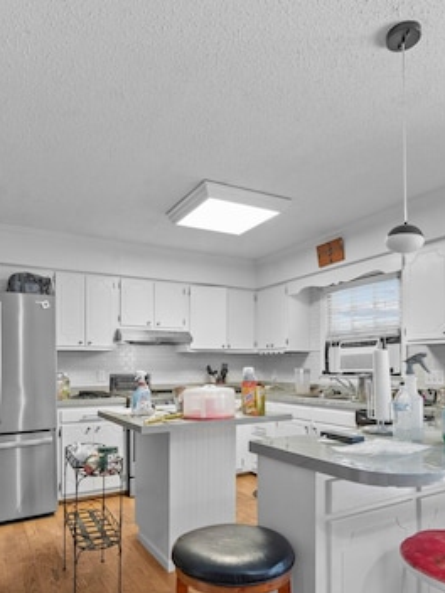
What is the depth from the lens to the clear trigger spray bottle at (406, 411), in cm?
165.1
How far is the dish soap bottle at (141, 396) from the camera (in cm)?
253.3
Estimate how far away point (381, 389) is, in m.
1.808
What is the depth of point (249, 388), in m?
2.480
